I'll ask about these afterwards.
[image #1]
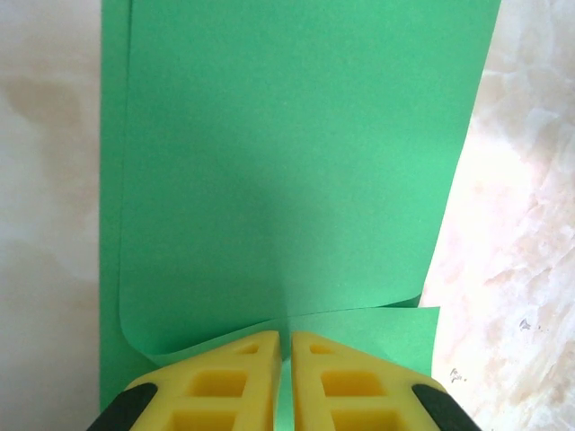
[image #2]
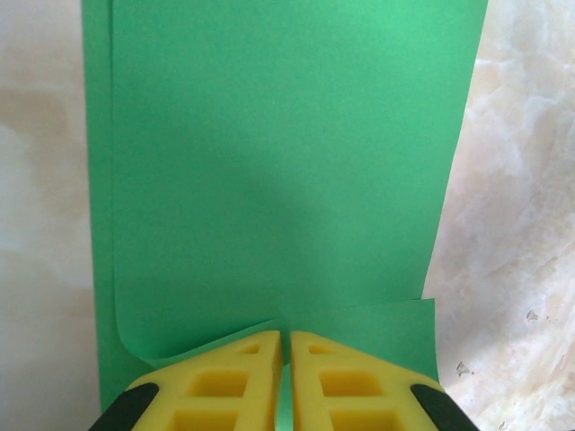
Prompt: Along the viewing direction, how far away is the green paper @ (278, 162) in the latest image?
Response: About 7.9 cm.

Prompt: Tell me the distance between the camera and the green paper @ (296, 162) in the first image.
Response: About 8.0 cm.

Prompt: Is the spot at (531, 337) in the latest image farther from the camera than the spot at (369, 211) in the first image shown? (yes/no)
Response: Yes.

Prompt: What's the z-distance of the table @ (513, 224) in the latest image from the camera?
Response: About 13.8 cm.

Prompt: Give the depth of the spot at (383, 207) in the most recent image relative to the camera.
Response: About 9.8 cm.

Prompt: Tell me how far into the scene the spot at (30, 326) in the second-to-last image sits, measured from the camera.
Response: About 6.2 cm.

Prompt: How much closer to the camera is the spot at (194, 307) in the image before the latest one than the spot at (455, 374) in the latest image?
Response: 7.1 cm.

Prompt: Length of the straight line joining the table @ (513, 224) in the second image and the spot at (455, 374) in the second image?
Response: About 6.7 cm.

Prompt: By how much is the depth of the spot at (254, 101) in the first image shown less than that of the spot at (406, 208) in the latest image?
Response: 3.1 cm.

